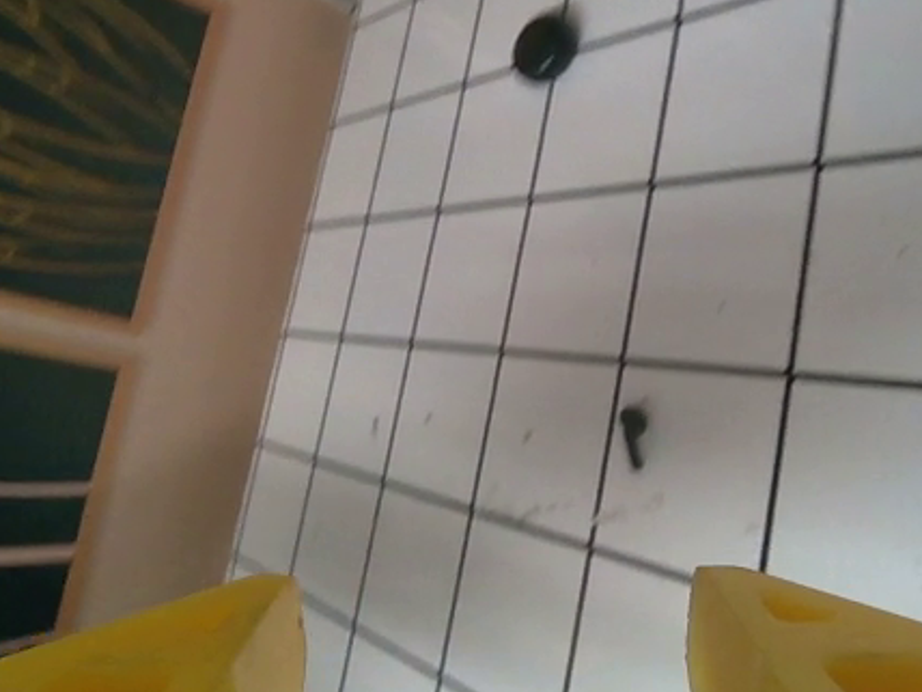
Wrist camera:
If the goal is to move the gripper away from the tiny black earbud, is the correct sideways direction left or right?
Left.
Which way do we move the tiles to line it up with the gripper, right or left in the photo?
Left.
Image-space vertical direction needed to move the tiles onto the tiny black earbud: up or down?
Down.
